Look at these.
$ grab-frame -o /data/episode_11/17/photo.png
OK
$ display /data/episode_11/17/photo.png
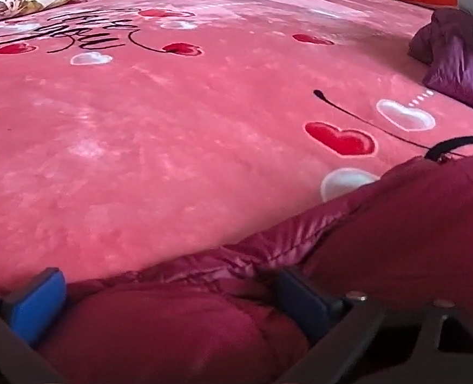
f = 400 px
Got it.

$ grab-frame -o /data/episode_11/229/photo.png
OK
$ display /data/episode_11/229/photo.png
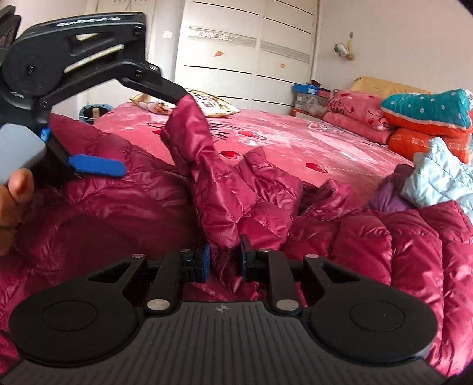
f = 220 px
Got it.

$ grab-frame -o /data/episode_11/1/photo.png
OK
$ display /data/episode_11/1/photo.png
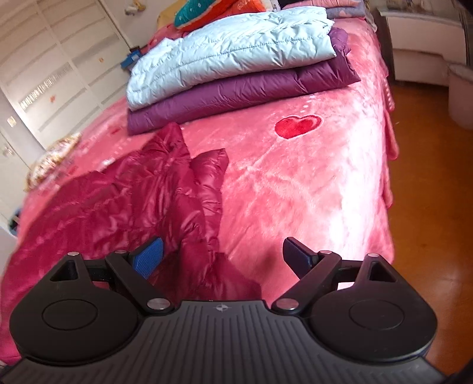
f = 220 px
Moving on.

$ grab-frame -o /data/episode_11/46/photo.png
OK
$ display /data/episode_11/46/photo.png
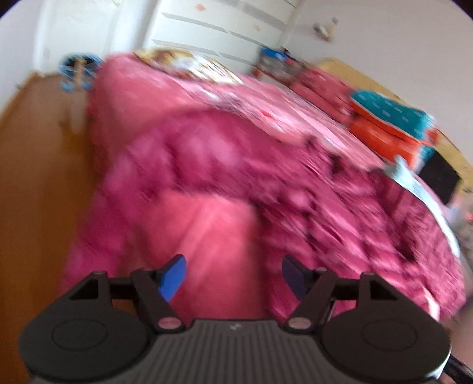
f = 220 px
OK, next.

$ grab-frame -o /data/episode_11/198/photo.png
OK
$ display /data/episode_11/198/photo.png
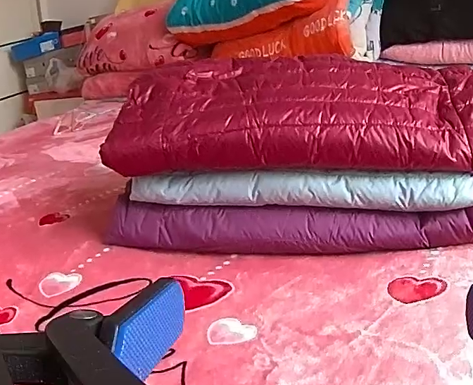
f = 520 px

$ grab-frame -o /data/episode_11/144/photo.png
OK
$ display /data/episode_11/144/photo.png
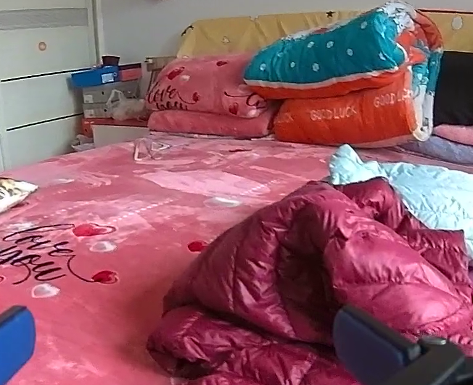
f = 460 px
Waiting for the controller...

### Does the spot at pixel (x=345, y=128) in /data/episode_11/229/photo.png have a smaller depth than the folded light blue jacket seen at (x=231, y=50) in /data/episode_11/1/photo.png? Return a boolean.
False

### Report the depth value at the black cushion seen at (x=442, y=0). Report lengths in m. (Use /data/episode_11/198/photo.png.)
1.335

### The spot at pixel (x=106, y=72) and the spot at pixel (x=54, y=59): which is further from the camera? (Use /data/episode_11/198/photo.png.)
spot at pixel (x=54, y=59)

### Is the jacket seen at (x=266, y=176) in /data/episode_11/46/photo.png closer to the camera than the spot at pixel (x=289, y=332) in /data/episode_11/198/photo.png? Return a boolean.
True

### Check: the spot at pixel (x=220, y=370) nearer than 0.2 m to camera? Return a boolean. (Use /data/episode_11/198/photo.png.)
False

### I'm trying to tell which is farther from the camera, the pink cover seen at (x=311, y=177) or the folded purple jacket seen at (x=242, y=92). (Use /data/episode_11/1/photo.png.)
folded purple jacket

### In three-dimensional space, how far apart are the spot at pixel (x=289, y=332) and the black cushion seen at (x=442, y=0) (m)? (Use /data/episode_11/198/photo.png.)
1.204

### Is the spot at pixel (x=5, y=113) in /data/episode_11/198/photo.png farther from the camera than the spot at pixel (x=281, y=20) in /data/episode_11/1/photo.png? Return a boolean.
True

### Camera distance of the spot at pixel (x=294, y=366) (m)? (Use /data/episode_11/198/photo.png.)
0.451

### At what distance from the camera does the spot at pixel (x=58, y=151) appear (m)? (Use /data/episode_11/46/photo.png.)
0.832

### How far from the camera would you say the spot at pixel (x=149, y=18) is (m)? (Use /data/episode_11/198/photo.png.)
1.864

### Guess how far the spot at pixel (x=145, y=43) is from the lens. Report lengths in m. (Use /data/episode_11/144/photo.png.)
2.711

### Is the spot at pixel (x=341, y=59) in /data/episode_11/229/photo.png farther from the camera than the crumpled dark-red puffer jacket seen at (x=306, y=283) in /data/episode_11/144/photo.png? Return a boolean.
True

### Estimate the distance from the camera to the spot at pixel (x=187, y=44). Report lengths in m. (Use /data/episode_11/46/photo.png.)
1.811

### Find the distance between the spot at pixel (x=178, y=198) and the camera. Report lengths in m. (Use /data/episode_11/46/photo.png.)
0.305

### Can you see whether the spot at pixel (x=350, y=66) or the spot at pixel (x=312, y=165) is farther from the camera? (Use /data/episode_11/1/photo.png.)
spot at pixel (x=350, y=66)

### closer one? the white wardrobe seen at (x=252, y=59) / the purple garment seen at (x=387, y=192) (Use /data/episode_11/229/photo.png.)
purple garment

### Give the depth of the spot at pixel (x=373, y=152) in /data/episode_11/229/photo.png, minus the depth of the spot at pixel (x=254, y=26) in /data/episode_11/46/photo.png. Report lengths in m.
-1.084

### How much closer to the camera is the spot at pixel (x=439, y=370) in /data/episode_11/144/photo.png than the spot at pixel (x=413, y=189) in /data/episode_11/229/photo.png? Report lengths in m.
0.148

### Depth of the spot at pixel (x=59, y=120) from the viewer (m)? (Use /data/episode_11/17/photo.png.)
0.256

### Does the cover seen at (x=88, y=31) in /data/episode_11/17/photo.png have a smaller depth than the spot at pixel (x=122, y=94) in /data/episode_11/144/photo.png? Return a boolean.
True

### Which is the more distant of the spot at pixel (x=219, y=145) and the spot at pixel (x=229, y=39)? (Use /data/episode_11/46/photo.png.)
spot at pixel (x=229, y=39)

